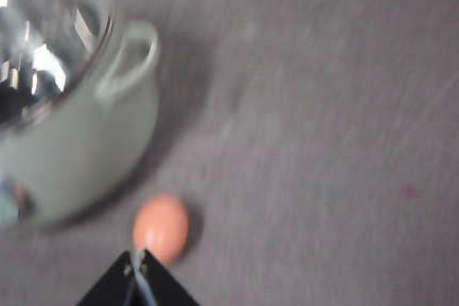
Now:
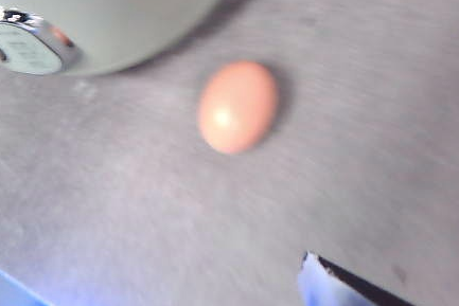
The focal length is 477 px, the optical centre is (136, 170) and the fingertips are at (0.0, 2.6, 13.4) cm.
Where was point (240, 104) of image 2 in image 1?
[165, 227]
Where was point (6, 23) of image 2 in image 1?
out of view
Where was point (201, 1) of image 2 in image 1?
[122, 160]
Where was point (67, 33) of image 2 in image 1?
[24, 184]
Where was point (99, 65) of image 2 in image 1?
[49, 213]
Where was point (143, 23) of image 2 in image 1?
[81, 175]
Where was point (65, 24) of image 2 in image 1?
[24, 178]
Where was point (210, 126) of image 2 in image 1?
[144, 245]
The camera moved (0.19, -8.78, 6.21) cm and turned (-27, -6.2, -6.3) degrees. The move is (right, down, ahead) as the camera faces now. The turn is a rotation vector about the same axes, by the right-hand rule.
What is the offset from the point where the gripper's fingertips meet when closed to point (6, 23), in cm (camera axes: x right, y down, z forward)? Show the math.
Same point in image 1: out of view, so can't triangulate
Depth ≈ 26.6 cm
Right of the camera = (x - centre x) * depth / focal length = (6 - 136) * 26.6 / 477 = -7.2 cm
Down from the camera = (y - centre y) * depth / focal length = (23 - 170) * 26.6 / 477 = -8.2 cm
Offset = (right, down, depth) - fingertips = (-7.2, -8.2, 26.6) - (0.0, 2.6, 13.4) = (-7.2, -10.8, 13.2) cm
Would closing now pinch that exact spot? no
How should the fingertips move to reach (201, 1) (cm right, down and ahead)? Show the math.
Same point in image 1: (122, 160)
Lens distortion: small
Corrected for the turn = (122, 160) rotated by (27, 6.2, 6.3) degrees = (191, -85)
Parallax in y = -85 - 1 = -86 px
Pixels from centre = -85 - 170 = -255 px
Depth = (focal length * move down - pixels from centre * move ahead) / parallax = (477 * (-8.78) - (-255) * 6.21) / (-86) = (-4188.06 - (-1583.55)) / (-86) = -2604.51 / (-86) = 30.3 cm
Right of the camera = (x - centre x) * depth / focal length = (201 - 136) * 30.3 / 477 = 4.1 cm
Down from the camera = (y - centre y) * depth / focal length = (1 - 170) * 30.3 / 477 = -10.7 cm
Offset = (right, down, depth) - fingertips = (4.1, -10.7, 30.3) - (0.0, 2.6, 13.4) = (4.1, -13.3, 16.9) cm
Would closing now pinch that exact spot? no
